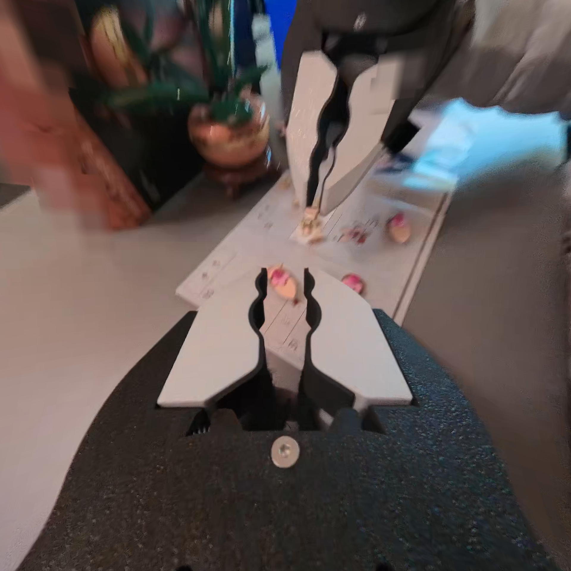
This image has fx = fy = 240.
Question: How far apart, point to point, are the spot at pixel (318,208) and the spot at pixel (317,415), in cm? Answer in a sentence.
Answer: The distance separating the spot at pixel (318,208) and the spot at pixel (317,415) is roughly 13.8 cm.

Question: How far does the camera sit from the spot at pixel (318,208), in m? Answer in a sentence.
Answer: The estimated depth of the spot at pixel (318,208) from the camera is 0.167 m.

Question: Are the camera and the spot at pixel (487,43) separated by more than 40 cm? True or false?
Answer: False

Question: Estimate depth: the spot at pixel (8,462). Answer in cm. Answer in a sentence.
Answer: Looking through the camera, the spot at pixel (8,462) is about 15.3 cm away.

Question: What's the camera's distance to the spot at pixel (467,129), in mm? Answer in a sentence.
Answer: The distance between the lens and the spot at pixel (467,129) is 309 mm.

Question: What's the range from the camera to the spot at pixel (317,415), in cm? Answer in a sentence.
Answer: The spot at pixel (317,415) appears at a camera distance of 15.4 cm.

